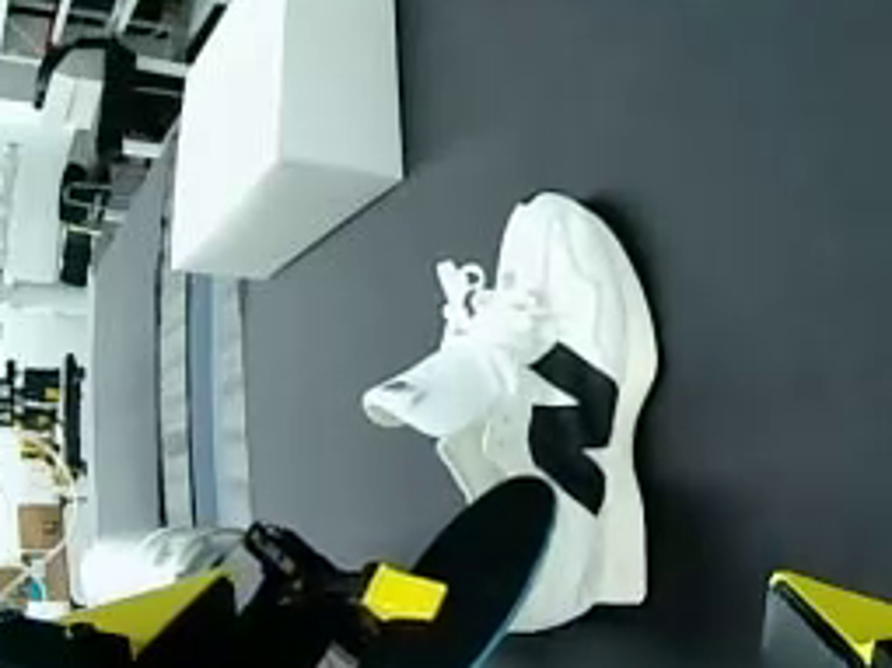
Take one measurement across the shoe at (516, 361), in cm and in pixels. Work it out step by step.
Actual span ≈ 22.2 cm
Opposite edges: (449, 264), (642, 543)
Span in pixels = sqrt((642 - 449)^2 + (543 - 264)^2) = 339 px
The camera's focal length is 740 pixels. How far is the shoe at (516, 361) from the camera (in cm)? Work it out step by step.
Distance from the camera = focal length * actual span / span in pixels = 740 * 22.2 / 339 = 48.5 cm
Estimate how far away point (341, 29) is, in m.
0.714
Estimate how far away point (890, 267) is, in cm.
35.1
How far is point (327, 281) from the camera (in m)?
0.854
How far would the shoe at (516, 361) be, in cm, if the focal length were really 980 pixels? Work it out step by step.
Distance from the camera = focal length * actual span / span in pixels = 980 * 22.2 / 339 = 64.2 cm
